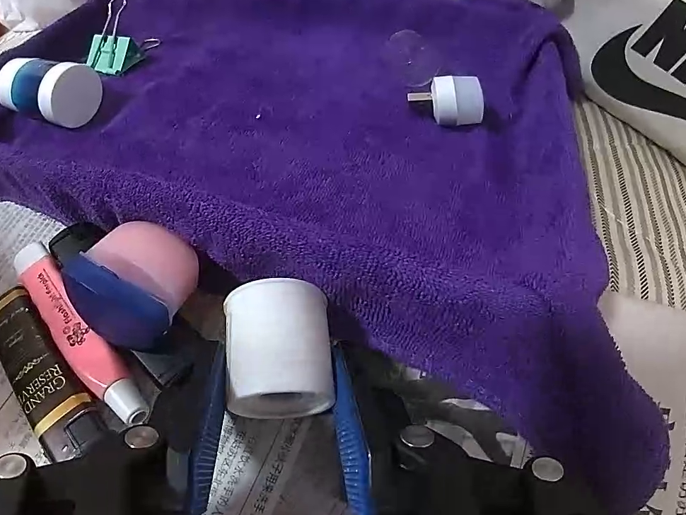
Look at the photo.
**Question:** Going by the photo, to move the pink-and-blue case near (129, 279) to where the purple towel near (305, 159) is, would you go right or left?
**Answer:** right

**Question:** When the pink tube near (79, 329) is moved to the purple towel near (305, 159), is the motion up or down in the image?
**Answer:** up

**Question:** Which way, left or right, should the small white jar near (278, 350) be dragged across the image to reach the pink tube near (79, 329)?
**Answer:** left

